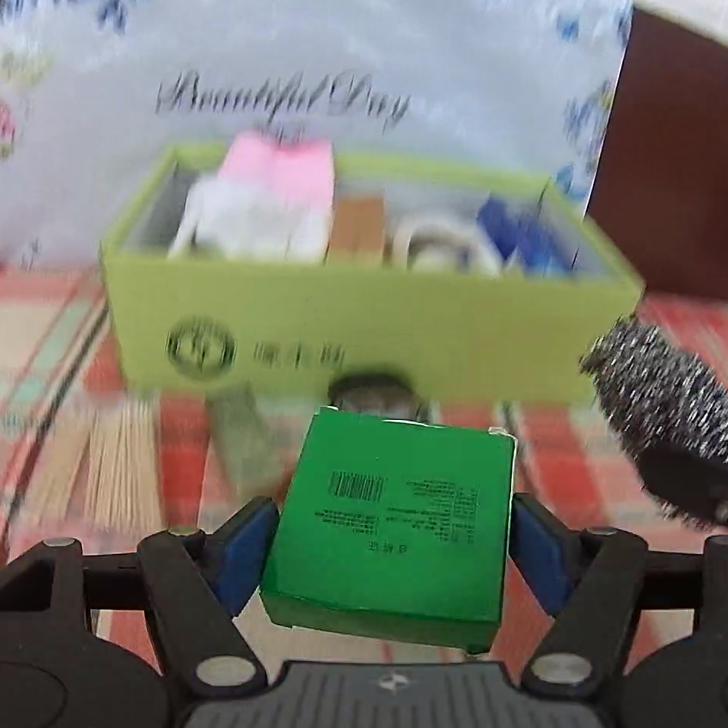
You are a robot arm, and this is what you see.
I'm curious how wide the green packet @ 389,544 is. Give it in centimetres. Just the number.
5.7

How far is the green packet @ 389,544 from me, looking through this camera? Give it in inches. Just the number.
5.3

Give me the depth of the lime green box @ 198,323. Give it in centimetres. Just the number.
26.9

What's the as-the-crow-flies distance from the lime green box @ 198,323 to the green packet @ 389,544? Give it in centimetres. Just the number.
17.8

